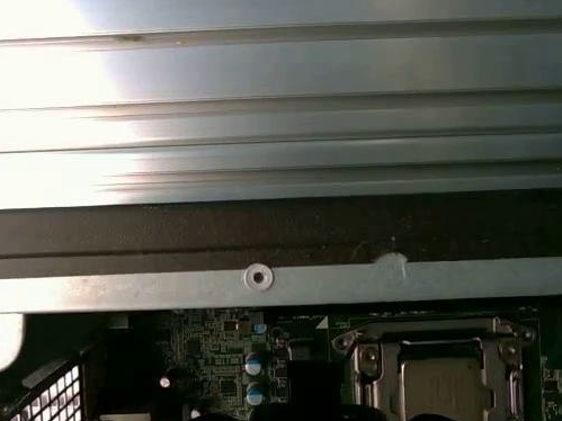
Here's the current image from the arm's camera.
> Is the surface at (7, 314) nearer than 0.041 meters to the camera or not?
no
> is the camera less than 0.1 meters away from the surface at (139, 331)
no
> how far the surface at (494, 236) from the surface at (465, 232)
0.005 meters
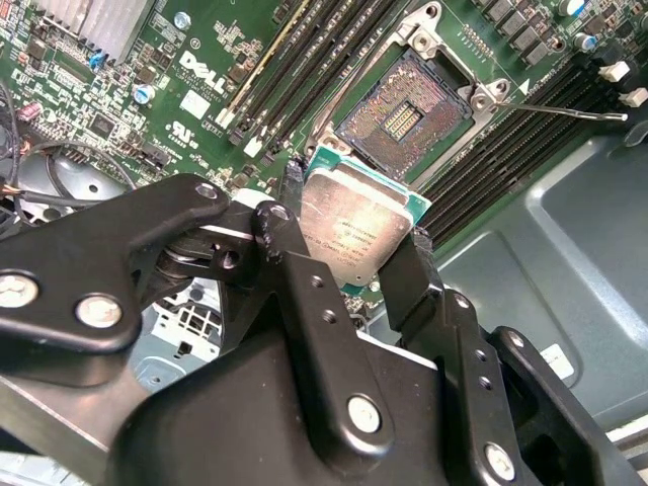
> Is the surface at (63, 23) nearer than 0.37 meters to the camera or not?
yes
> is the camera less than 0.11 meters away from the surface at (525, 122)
no
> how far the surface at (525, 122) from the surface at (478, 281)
0.097 meters
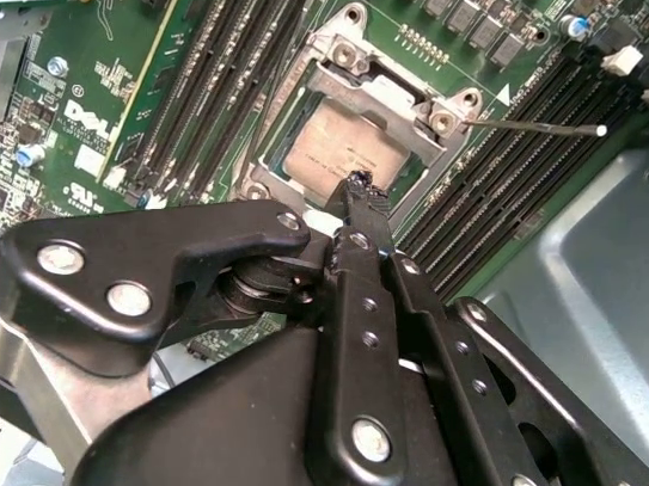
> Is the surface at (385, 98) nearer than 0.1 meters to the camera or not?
no
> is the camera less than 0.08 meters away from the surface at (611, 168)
no
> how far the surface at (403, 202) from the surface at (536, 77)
0.071 meters
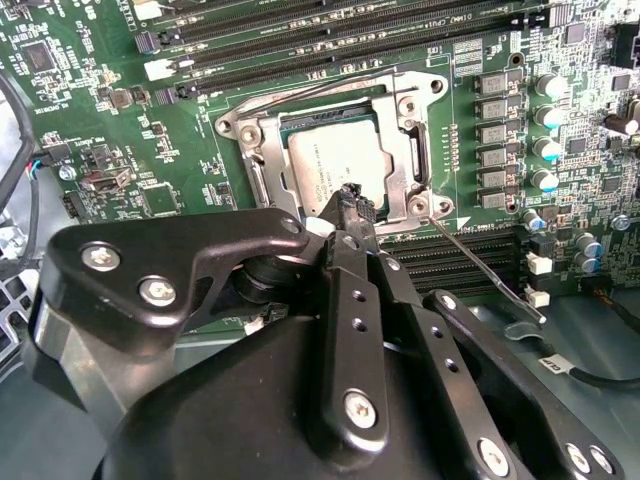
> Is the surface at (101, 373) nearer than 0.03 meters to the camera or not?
no
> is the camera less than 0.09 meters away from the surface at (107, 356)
yes
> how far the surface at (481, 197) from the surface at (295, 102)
0.095 meters
